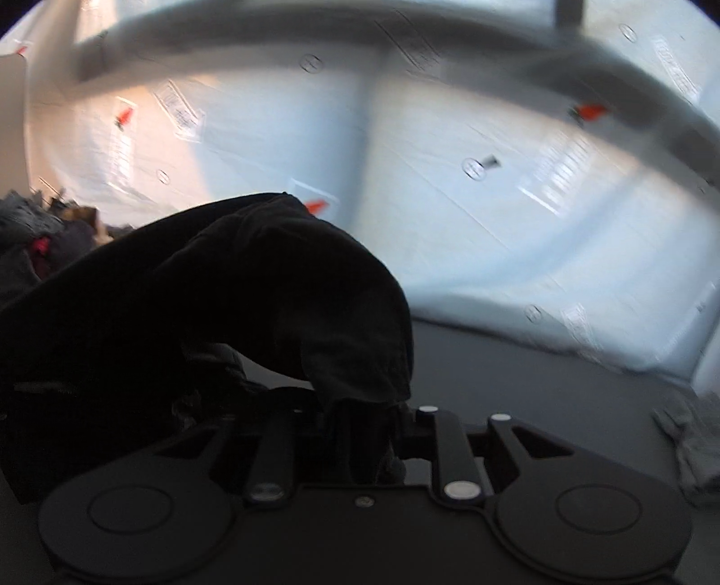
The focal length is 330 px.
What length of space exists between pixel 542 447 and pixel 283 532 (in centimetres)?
6.6

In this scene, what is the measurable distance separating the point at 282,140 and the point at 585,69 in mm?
545

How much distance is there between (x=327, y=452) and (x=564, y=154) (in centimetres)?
58.1

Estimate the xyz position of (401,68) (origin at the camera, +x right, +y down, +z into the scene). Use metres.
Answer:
(0.054, -0.390, 0.421)

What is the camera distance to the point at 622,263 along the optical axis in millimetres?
523

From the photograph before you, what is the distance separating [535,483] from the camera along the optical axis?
55 mm

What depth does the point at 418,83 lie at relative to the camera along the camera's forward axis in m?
0.432

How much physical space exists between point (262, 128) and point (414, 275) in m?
0.394

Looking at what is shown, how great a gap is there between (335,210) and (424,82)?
277 millimetres

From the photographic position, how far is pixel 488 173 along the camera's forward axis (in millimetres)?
494

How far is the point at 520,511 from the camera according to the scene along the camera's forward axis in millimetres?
48

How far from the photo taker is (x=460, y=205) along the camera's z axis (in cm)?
53.5

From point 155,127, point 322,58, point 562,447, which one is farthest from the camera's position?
point 155,127

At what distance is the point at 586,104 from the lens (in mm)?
382

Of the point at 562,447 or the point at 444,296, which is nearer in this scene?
the point at 562,447

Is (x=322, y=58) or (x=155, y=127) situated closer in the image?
(x=322, y=58)

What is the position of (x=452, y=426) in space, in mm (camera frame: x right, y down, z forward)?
(24, 31, 88)

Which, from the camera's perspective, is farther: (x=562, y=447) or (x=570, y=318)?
(x=570, y=318)

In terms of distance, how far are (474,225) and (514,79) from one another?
10.65 inches

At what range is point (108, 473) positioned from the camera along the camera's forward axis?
49 mm

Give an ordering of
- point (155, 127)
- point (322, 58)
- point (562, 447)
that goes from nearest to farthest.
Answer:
point (562, 447) < point (322, 58) < point (155, 127)

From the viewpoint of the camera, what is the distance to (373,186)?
1.780ft

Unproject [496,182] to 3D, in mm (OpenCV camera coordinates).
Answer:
(216, -221, 500)
